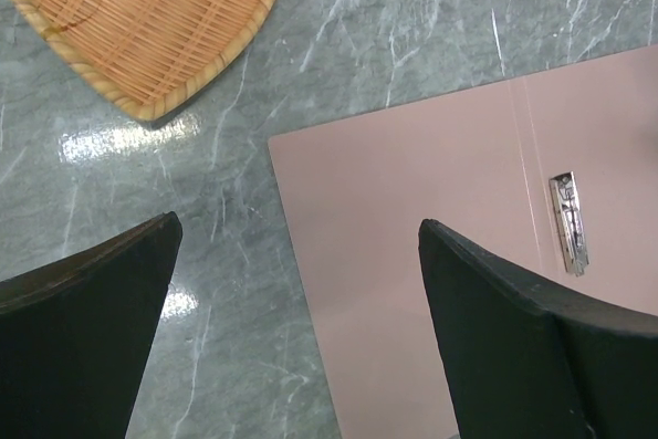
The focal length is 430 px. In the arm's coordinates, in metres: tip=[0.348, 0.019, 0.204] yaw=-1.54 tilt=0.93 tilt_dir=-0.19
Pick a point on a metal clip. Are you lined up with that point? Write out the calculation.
Metal clip: pixel (564, 190)
Going straight down, the gripper lands at: (234, 203)
Error right in the image: about 0.325 m
Error up in the image: about 0.013 m
Image right, in the arm's axes = (cos(yaw), sin(yaw)) = (cos(-1.54), sin(-1.54)) = (0.031, -1.000)
Image up, in the arm's axes = (-sin(yaw), cos(yaw)) = (1.000, 0.031)
Move = error right * image right + error up * image up = 0.325 * (0.031, -1.000) + 0.013 * (1.000, 0.031) = (0.023, -0.325) m
New position = tip + move = (0.348, 0.019) + (0.023, -0.325) = (0.371, -0.306) m
Distance to move = sqrt(0.023^2 + (-0.325)^2) = 0.326 m
Lined up (within 0.02 m)? 0.326 >= 0.02, so no
